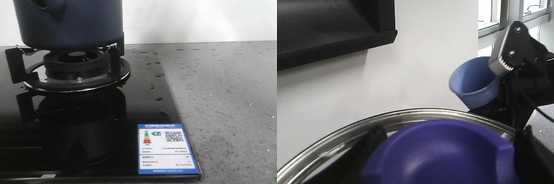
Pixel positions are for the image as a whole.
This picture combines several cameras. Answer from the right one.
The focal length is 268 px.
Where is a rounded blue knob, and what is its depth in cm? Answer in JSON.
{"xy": [441, 163], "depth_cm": 10.4}
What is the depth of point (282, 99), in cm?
37.5
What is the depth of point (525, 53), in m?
0.310
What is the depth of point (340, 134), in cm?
17.0
